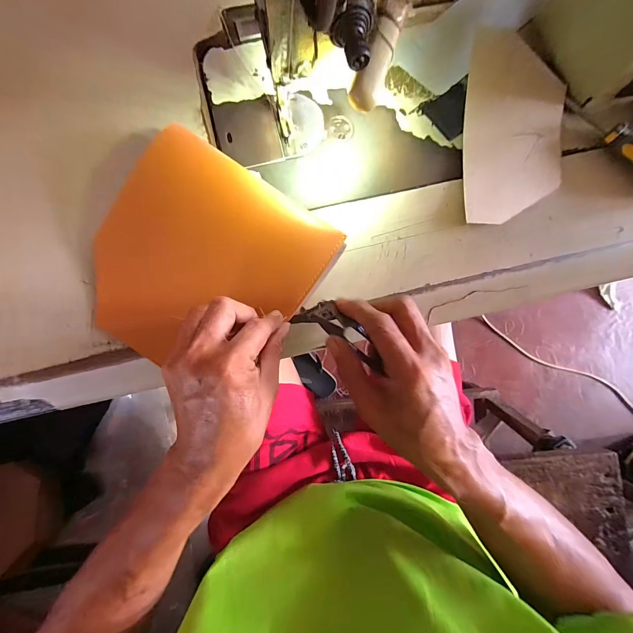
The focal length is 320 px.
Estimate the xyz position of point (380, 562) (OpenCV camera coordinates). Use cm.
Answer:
(5.3, 20.3, 26.3)

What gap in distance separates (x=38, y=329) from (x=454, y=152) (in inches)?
16.11

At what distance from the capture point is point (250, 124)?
0.982ft

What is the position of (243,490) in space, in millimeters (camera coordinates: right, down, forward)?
(-87, 205, 376)

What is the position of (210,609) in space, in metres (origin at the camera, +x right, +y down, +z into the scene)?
(-0.077, 0.212, 0.231)

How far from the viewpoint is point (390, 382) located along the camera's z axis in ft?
0.72

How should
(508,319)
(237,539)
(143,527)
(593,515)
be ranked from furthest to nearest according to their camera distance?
(508,319), (593,515), (237,539), (143,527)

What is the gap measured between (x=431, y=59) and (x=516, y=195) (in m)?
0.15

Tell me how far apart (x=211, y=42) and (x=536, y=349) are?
3.919 ft

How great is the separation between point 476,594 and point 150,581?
240 millimetres

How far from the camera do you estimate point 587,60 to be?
0.28 m

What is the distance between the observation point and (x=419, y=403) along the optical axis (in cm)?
21.1

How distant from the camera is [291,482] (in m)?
0.38

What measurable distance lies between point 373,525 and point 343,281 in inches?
8.80

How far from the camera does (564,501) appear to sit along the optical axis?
0.57 metres

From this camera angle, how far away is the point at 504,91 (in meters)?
0.30

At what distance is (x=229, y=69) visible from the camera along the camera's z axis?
0.989 ft

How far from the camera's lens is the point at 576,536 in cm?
26.6

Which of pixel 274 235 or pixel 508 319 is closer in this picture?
pixel 274 235

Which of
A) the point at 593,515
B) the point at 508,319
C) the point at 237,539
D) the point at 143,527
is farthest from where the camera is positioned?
the point at 508,319

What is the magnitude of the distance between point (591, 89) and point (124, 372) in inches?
19.32

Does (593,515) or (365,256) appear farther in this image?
(593,515)

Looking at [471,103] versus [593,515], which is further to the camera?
[593,515]
